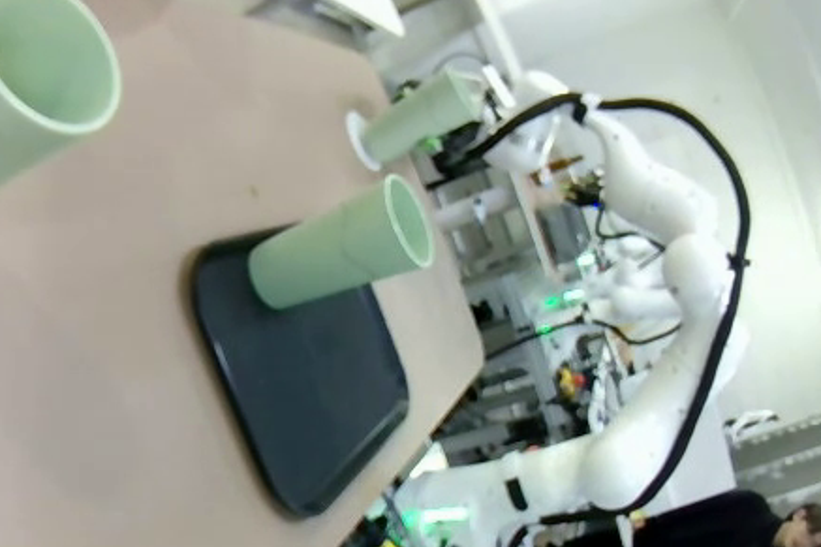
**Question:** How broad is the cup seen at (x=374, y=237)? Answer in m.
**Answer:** Around 0.069 m, I'd say.

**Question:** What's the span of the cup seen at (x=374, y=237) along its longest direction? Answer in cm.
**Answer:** 17.6 cm, roughly.

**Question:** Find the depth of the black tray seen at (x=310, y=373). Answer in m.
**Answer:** 0.694 m or so.

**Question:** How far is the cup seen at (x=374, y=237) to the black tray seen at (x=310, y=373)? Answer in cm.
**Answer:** Looks like 18.3 cm.

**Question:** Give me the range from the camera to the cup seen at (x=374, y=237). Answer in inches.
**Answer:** 22.2 in from the camera.

